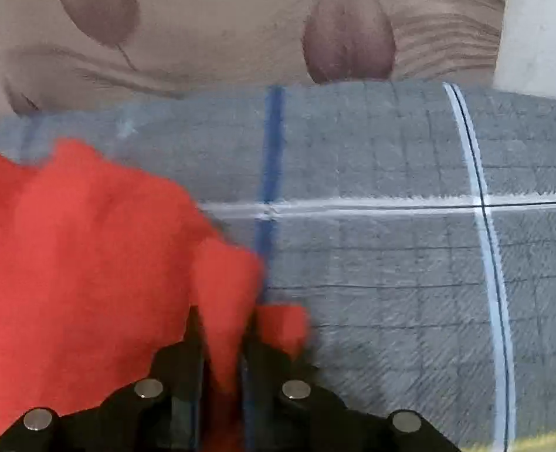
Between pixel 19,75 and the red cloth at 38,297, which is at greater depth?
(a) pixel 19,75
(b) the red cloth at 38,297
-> (a)
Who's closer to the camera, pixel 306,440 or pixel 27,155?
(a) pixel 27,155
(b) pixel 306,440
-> (b)
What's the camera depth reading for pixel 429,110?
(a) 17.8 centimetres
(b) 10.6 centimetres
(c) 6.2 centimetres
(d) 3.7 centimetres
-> (a)
